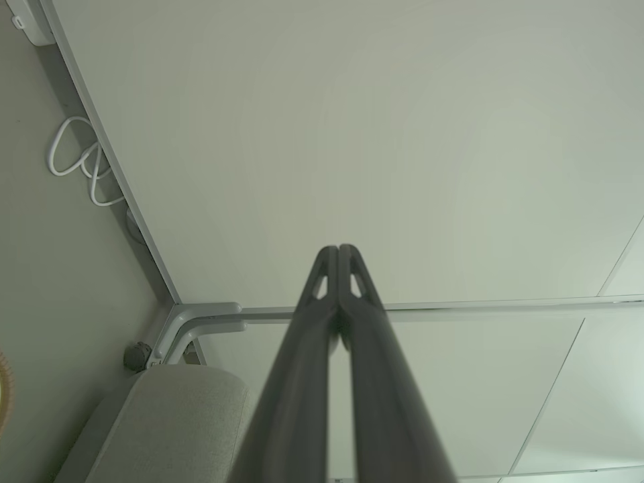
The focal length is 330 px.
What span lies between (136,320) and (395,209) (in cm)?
71.4

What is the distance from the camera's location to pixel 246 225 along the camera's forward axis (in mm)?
783

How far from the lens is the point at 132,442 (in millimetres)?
582

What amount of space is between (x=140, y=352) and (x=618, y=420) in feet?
5.17

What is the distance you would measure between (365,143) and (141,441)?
670 millimetres

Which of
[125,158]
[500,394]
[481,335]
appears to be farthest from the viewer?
[500,394]

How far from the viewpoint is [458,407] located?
3.532 feet

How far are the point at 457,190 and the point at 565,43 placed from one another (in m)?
0.31

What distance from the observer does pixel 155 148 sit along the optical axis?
2.239 feet

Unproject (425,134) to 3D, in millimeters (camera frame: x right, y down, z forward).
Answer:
(199, -205, 609)

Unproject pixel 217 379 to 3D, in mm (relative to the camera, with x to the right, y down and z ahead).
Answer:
(-214, 283, 698)

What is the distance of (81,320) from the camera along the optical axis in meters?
0.70

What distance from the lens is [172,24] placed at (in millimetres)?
548

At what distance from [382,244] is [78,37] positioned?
700 mm

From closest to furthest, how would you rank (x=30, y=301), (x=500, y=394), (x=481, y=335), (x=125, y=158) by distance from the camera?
(x=30, y=301) → (x=125, y=158) → (x=481, y=335) → (x=500, y=394)

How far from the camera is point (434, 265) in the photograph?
78.8 cm

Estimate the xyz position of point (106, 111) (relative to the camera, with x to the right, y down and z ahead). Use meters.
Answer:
(-0.410, -0.250, 0.640)

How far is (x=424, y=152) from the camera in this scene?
63.0cm

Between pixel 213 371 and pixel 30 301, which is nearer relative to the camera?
pixel 30 301

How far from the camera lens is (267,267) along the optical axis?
33.88 inches

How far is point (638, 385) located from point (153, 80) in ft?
5.10

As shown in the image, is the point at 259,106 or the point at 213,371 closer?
the point at 259,106

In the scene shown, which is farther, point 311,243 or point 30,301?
point 311,243
